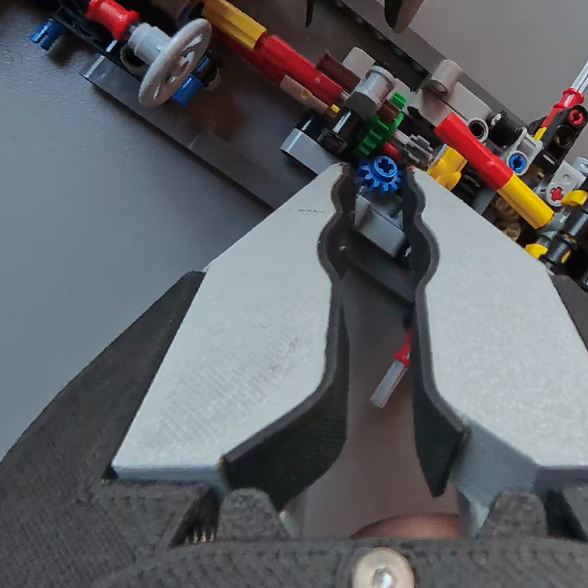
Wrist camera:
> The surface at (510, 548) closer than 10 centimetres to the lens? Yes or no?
yes
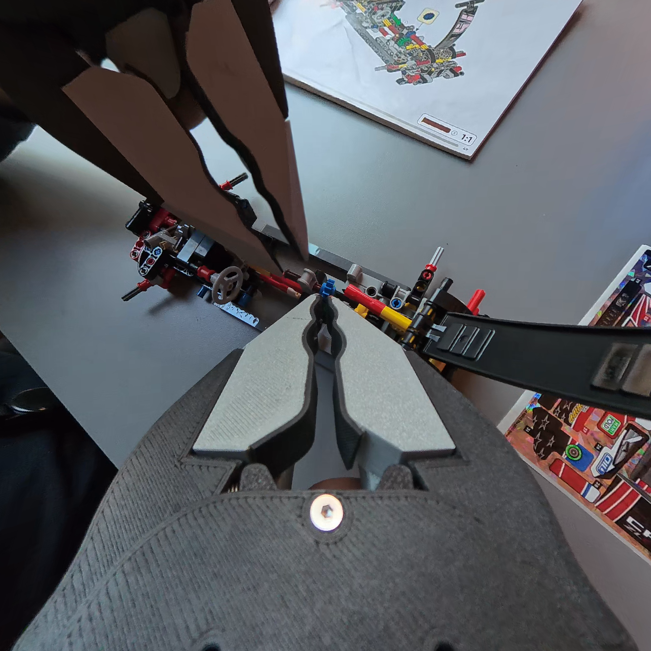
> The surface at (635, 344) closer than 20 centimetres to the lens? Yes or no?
yes
